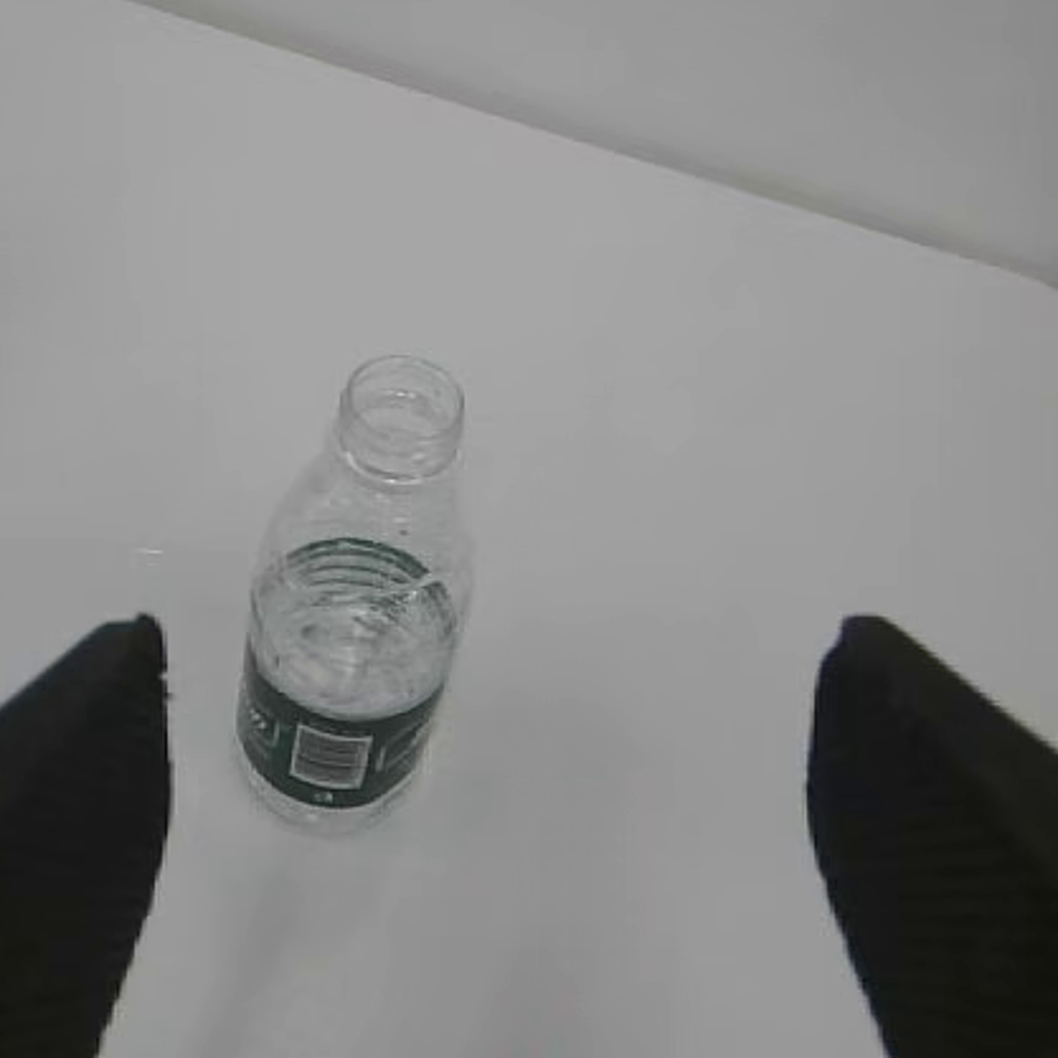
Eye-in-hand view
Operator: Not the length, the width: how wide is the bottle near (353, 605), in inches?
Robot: The bottle near (353, 605): about 2.2 in.
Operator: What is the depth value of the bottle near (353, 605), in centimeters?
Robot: 31.6 cm from the camera.
